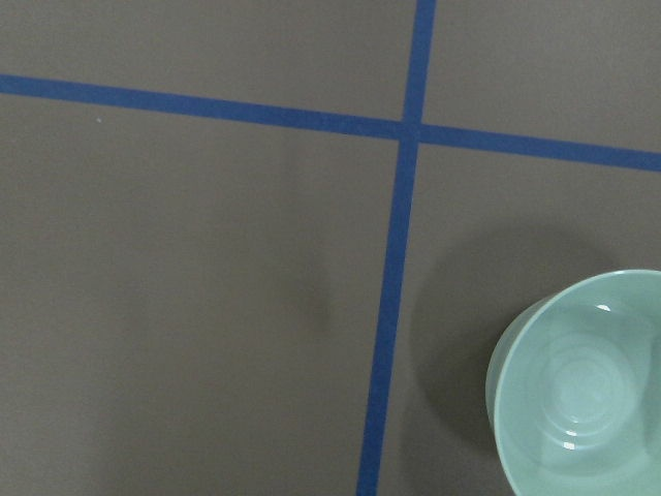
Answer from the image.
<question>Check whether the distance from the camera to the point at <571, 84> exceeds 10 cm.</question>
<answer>yes</answer>
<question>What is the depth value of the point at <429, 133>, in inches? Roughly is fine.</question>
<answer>roughly 10 in</answer>
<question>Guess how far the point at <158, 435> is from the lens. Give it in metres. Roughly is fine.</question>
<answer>roughly 0.23 m</answer>
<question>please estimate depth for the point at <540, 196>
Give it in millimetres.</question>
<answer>roughly 241 mm</answer>
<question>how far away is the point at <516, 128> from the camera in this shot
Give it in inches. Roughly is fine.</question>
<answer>roughly 10 in</answer>
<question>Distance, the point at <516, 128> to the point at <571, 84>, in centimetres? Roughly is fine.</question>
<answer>roughly 4 cm</answer>
